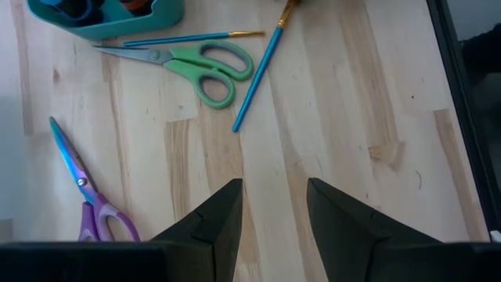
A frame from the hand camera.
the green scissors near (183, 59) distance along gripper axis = 21 centimetres
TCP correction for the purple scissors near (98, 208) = left by 18 centimetres, then down by 11 centimetres
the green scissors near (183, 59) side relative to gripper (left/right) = left
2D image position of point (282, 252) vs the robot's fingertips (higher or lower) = lower
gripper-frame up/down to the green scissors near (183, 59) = up by 5 centimetres
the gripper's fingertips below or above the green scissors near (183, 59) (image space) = below
